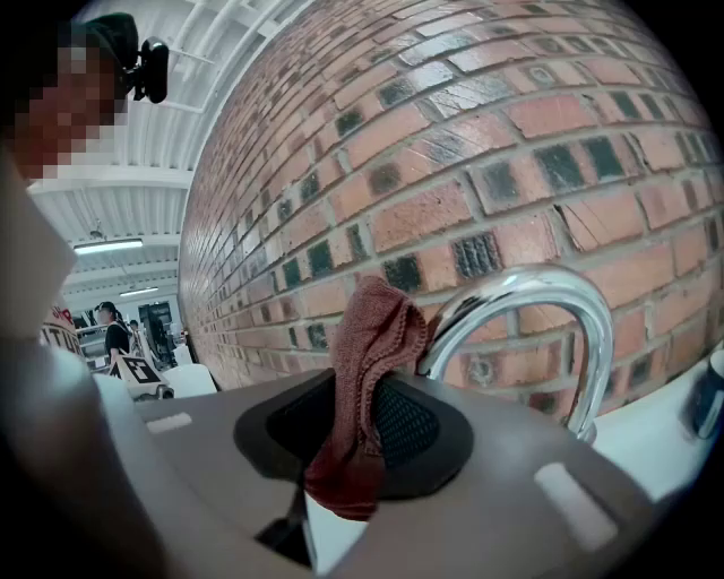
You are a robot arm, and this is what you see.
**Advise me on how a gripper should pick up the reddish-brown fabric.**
Pinch a raised fold near its top and lift slowly so that it doesn't snag or slip.

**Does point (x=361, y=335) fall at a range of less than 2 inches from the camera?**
no

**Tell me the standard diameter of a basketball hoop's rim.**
A standard basketball rim is 18 inches, or about 46 cm, in diameter.

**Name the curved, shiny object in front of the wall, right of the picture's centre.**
It is a chrome faucet with a curved spout.

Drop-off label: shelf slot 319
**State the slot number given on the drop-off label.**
The label gives shelf slot 319.

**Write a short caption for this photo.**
Wrist-camera view of a cloth beside a brick wall

